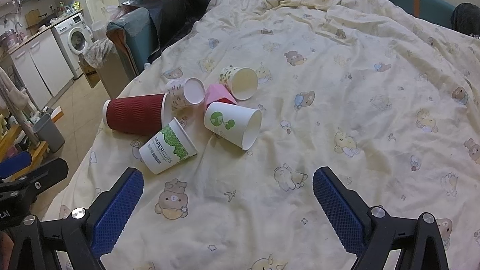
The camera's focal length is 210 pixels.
Q1. If x-coordinates increased from the right edge toward the left edge, would the large red ribbed cup at x=136, y=115 have a higher x-coordinate than the white paper cup at x=237, y=124?
A1. yes

Q2. If you stuck a marker halfway between the white paper cup at x=237, y=124 and the large red ribbed cup at x=136, y=115, which side of the marker would the large red ribbed cup at x=136, y=115 be on, left or right?
A2. left

